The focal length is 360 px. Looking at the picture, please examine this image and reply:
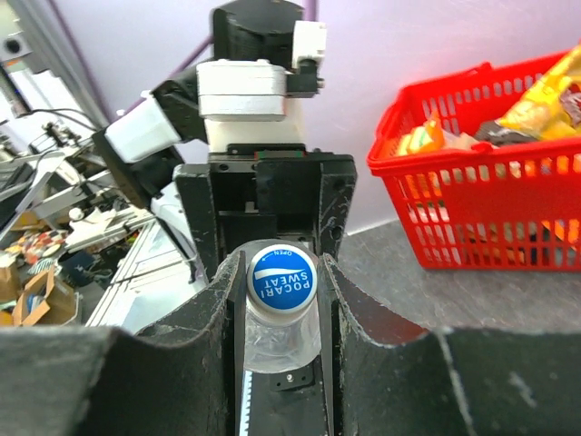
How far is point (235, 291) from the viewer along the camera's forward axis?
10.3cm

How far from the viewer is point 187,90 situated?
30.6 cm

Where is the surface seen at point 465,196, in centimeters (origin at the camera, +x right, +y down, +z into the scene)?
(24.1, -3.1, 48.4)

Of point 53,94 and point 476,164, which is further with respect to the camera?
point 53,94

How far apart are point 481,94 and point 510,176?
0.285 m

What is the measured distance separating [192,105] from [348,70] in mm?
472

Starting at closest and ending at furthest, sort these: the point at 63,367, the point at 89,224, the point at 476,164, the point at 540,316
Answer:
the point at 63,367 → the point at 476,164 → the point at 540,316 → the point at 89,224

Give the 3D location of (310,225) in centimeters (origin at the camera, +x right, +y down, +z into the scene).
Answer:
(1.6, 0.5, 27.2)

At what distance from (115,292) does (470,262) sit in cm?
86.9

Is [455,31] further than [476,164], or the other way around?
[455,31]

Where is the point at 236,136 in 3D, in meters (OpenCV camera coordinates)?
(-0.032, -0.051, 0.219)

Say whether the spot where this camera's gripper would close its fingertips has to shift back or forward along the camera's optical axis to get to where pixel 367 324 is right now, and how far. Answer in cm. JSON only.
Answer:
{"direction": "back", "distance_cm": 7.1}

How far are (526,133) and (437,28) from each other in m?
0.253

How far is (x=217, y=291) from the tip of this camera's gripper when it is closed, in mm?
53

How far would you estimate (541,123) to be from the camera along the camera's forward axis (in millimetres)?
563

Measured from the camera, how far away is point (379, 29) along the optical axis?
2.133 ft

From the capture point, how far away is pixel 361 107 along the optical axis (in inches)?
28.52

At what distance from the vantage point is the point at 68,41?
647 millimetres

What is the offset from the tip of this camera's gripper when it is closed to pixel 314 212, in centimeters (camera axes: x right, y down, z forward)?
(2.0, -2.2, 9.4)

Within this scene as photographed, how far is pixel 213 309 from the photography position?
0.282 ft

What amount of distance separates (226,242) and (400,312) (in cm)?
40.2

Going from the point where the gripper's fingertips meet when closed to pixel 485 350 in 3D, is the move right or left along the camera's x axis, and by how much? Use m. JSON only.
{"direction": "right", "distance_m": 0.021}

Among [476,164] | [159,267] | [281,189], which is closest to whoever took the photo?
[281,189]

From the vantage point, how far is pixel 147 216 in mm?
1274

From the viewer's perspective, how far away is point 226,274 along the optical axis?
119mm

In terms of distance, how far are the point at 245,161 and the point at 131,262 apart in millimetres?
983
